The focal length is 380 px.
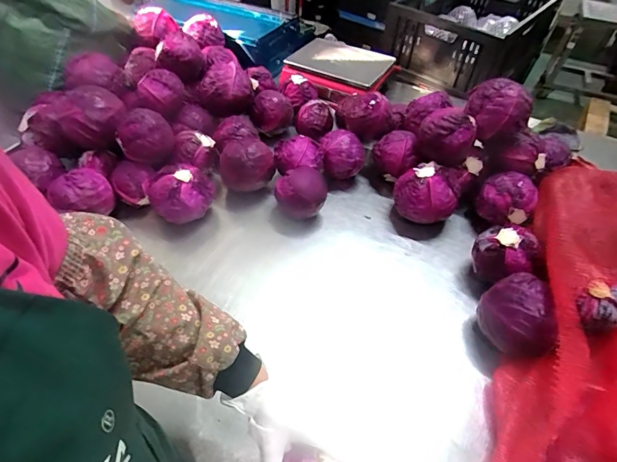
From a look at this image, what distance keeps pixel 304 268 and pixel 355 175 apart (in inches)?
12.35

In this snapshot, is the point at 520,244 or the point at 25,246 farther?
the point at 520,244

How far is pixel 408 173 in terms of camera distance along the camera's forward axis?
83.0cm

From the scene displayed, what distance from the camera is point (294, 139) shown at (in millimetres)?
908

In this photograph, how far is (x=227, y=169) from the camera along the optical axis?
86.5 centimetres

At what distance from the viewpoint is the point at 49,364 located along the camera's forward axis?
20.9 cm

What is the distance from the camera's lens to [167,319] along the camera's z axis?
0.41 meters

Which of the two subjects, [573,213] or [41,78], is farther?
[41,78]

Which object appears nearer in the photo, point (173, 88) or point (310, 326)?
point (310, 326)

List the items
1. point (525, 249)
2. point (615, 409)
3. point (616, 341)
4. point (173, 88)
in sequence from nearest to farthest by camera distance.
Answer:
1. point (615, 409)
2. point (616, 341)
3. point (525, 249)
4. point (173, 88)

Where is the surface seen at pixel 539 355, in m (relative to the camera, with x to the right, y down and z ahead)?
(0.358, 0.194, 0.595)

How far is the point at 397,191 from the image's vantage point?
0.86 metres

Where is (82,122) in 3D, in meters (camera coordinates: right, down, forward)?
(-0.473, -0.226, 0.775)

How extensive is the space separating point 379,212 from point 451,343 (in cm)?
33.6

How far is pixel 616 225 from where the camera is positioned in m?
0.72

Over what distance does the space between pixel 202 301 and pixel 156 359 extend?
0.08m

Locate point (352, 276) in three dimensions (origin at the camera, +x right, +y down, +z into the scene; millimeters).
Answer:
(91, 96, 793)

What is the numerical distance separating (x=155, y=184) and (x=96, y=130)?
180 millimetres

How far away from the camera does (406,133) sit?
0.90 m

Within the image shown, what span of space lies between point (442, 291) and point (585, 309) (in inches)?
9.02

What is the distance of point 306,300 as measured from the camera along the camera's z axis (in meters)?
0.76

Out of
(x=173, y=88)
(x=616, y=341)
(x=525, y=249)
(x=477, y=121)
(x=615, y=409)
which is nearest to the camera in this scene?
(x=615, y=409)

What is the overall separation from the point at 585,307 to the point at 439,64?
969mm
